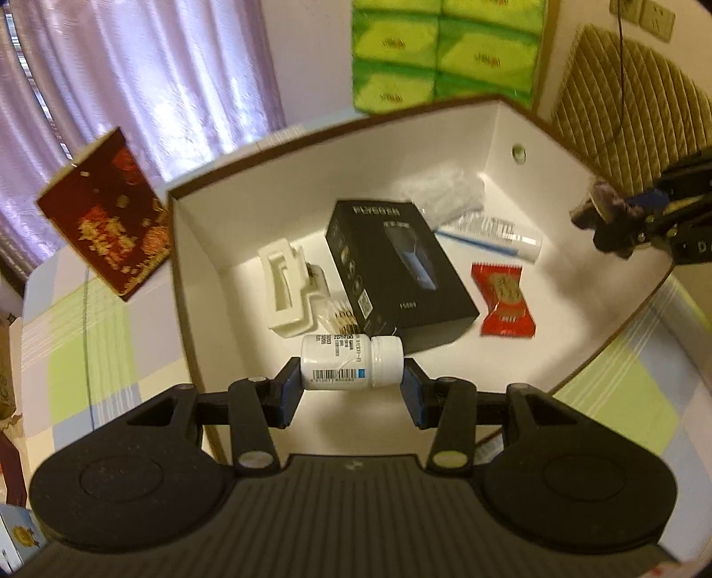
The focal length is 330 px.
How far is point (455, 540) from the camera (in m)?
0.04
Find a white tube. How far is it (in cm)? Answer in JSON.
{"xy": [494, 234], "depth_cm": 30.5}
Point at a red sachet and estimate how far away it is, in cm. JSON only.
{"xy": [505, 298], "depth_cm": 26.0}
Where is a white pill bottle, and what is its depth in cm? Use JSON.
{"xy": [352, 361], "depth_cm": 14.3}
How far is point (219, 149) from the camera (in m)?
1.22
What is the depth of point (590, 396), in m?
0.23
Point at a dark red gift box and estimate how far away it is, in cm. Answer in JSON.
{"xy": [107, 222], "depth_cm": 24.3}
